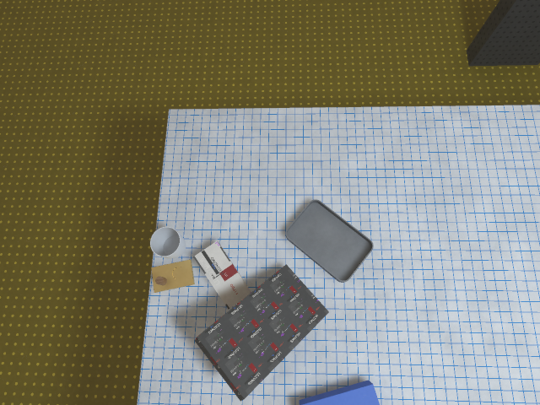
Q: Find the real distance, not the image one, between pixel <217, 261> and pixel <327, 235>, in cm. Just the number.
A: 25.4
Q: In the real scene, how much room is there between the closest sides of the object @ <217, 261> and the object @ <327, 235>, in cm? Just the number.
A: 13.2
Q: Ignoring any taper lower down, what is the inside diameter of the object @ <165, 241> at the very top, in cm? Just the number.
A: 6.2
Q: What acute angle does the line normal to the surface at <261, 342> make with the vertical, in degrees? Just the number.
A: 27
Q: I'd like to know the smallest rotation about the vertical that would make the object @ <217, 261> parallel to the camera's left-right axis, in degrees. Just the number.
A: 56
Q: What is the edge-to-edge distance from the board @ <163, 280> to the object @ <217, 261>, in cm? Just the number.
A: 1.3
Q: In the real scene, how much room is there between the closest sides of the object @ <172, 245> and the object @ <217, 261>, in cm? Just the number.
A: 2.8
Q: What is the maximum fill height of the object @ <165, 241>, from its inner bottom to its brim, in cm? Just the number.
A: 6.3
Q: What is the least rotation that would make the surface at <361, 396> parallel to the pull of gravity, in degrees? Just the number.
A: 90
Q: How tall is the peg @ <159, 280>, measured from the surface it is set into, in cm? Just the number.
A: 2.6
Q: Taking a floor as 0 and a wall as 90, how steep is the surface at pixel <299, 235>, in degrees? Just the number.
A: 0
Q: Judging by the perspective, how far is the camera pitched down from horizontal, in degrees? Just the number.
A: 73
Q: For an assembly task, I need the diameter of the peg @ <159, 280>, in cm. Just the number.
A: 1.8
